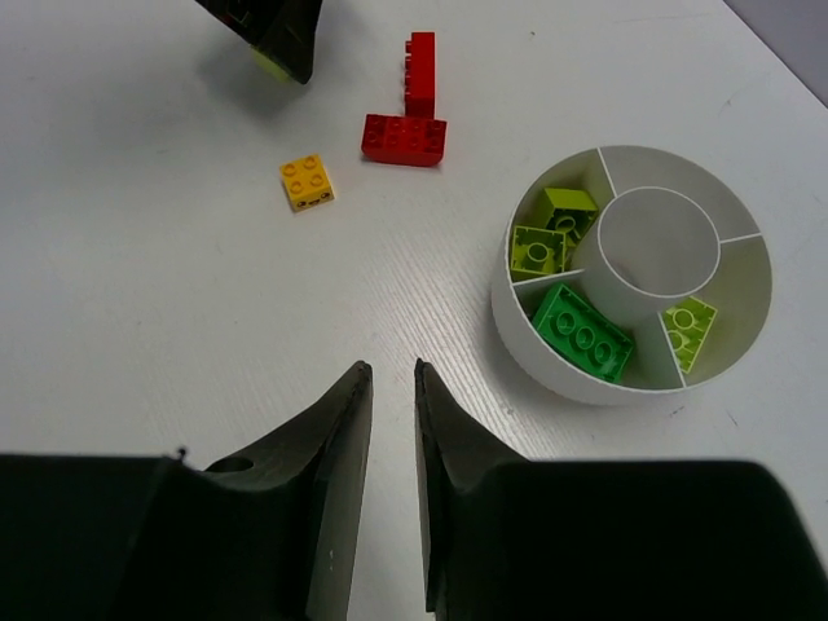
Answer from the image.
- If a box is put right beside the square light green lego @ [688, 322] on its left-hand side in the picture, is it horizontally closer to the small red lego @ [406, 141] than the square light green lego @ [688, 322] is?
- yes
- To put a marker next to the square light green lego @ [688, 322] on the side farthest from the yellow-orange lego @ [305, 181], should it go on the right or left of the square light green lego @ [688, 322] in the photo?
- right
